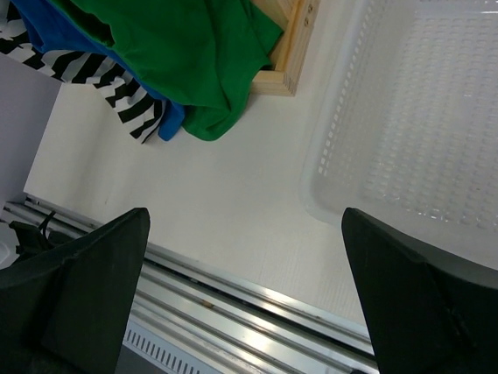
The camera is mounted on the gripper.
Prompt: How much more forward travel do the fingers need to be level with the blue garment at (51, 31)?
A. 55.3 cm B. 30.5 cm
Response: B

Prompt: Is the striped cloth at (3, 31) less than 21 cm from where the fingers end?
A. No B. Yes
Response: A

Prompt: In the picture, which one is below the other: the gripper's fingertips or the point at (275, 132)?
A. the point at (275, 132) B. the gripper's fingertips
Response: B

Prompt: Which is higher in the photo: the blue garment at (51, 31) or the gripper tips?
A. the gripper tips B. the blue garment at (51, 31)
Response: B

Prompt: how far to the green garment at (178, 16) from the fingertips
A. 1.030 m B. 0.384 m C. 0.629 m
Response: B

